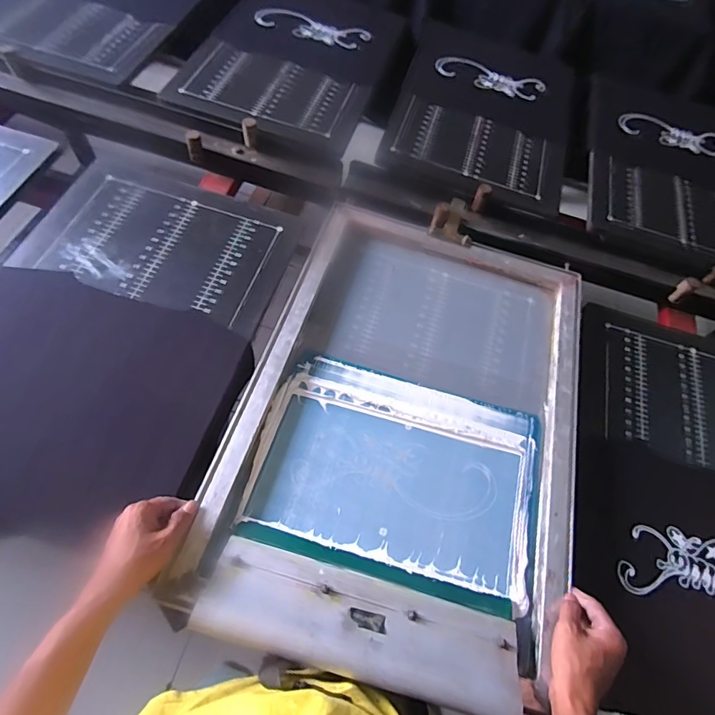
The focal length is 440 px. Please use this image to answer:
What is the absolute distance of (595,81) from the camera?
1.104 meters

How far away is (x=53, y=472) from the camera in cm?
73.4

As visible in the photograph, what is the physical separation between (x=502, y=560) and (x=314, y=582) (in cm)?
24.0

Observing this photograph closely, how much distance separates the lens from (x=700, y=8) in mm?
1342

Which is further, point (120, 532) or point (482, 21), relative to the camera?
point (482, 21)

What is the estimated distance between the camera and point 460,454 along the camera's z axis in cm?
61.3

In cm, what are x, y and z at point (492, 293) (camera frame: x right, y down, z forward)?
(23.7, -11.0, 75.6)

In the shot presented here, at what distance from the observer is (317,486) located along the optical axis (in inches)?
22.75

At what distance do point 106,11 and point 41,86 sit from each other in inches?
11.34

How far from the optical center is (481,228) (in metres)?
0.821

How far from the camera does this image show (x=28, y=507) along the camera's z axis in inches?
28.60

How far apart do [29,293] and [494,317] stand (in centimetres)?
74.2

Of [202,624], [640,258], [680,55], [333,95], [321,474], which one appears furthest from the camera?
[680,55]

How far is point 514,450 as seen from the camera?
62.4 centimetres

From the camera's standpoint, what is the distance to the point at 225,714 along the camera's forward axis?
35.6 cm

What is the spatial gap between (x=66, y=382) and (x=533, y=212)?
878mm

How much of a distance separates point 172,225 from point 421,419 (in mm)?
526

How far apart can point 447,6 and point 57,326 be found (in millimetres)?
1538

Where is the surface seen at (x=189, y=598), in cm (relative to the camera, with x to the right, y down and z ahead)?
(-18.1, 26.2, 48.2)

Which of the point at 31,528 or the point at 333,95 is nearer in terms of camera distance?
the point at 31,528

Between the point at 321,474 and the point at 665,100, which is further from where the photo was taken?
the point at 665,100

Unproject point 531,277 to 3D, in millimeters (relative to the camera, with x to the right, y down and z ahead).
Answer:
(313, -143, 772)

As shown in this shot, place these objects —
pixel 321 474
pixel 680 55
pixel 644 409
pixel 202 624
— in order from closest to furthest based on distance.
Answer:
1. pixel 202 624
2. pixel 321 474
3. pixel 644 409
4. pixel 680 55
